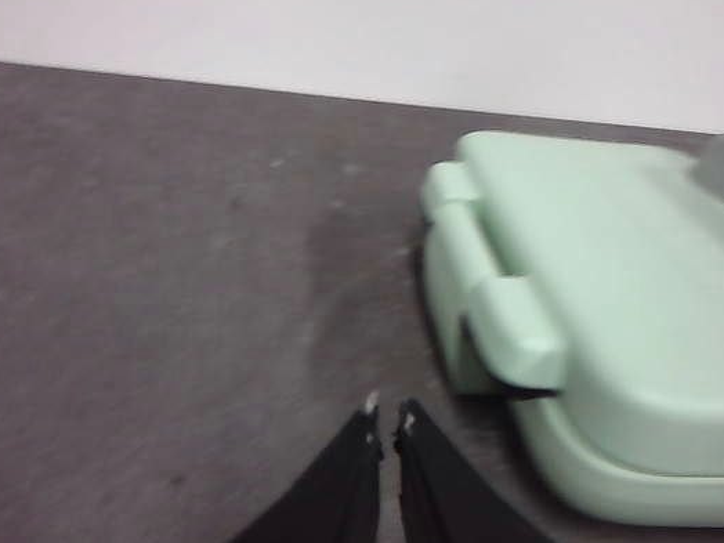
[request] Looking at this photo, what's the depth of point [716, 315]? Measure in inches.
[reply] 9.7 inches
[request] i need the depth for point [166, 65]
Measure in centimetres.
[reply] 67.9 centimetres
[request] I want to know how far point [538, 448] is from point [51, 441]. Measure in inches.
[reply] 7.9 inches
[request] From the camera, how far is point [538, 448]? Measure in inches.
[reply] 9.8 inches
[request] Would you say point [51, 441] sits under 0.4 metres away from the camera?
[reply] yes
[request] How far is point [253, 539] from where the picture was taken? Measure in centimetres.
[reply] 7.7 centimetres
